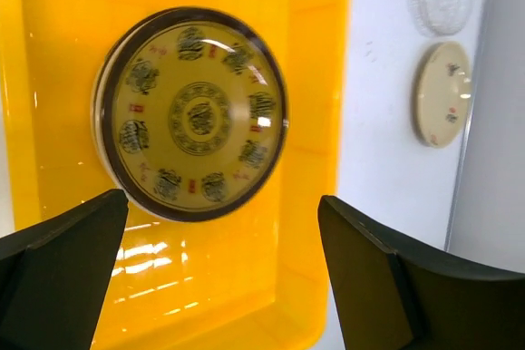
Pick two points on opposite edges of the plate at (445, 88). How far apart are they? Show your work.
Physical span ≈ 15.3 cm
Opposite edges: (435, 147), (451, 42)
Span in the image = sqrt((451 - 435)^2 + (147 - 42)^2) = 106 px
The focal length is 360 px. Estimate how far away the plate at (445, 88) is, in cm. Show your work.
Depth = focal length * physical span / span in the image = 360 * 15.3 / 106 = 52.0 cm
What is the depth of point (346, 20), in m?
0.291
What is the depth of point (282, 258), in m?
0.360
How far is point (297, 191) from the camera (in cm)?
33.1
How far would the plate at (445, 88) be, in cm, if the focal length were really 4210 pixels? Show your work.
Depth = focal length * physical span / span in the image = 4210 * 15.3 / 106 = 607.7 cm
